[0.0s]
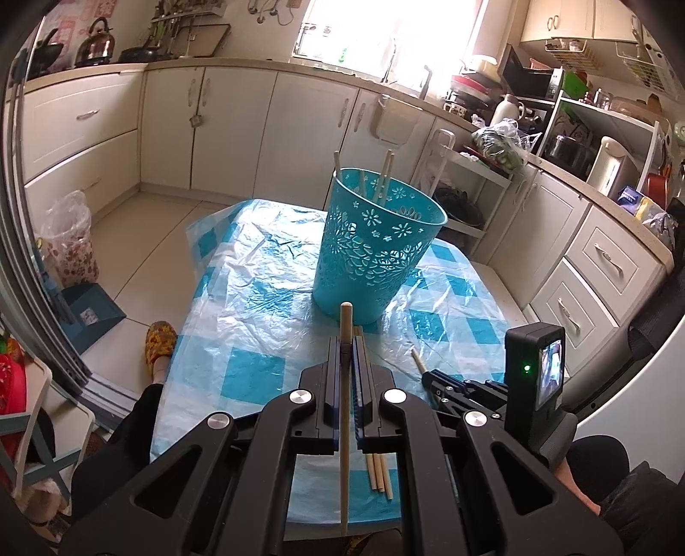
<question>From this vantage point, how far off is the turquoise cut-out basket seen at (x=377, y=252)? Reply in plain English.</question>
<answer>The z-distance from the camera to the turquoise cut-out basket seen at (x=377, y=252) is 248 millimeters.</answer>
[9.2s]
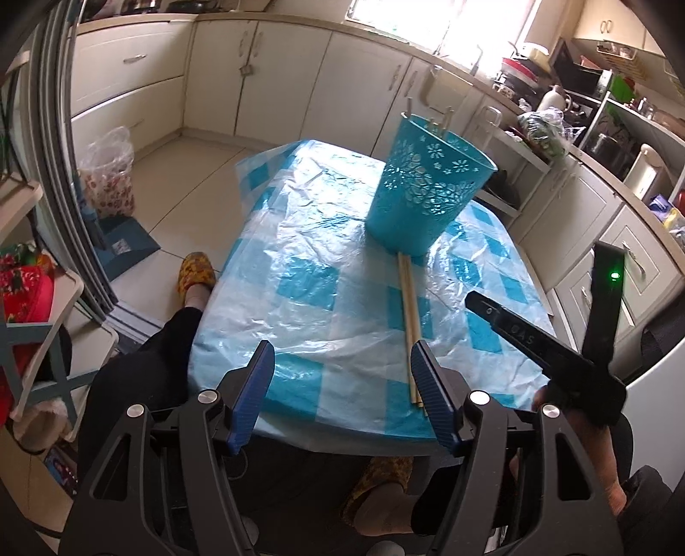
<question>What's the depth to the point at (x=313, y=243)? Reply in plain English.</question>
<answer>From the viewpoint of this photo, the point at (x=313, y=243) is 297 millimeters away.</answer>
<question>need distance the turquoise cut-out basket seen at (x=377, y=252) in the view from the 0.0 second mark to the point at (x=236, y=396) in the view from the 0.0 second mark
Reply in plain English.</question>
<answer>The distance of the turquoise cut-out basket seen at (x=377, y=252) in the view from the 0.0 second mark from the point at (x=236, y=396) in the view from the 0.0 second mark is about 186 millimeters.</answer>
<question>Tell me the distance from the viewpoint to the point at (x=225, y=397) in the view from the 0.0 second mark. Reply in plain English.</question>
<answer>The point at (x=225, y=397) in the view from the 0.0 second mark is at a depth of 199 millimeters.</answer>
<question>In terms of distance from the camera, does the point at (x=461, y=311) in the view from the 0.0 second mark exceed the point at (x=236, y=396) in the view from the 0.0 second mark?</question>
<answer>yes</answer>
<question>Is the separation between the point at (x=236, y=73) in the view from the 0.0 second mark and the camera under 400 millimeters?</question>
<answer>no</answer>
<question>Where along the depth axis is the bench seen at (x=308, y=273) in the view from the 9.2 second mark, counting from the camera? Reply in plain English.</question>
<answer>The distance between the lens and the bench seen at (x=308, y=273) in the view from the 9.2 second mark is 263 millimeters.</answer>
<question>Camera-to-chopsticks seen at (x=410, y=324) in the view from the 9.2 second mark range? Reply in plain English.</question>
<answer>The chopsticks seen at (x=410, y=324) in the view from the 9.2 second mark has a depth from the camera of 259 millimeters.</answer>
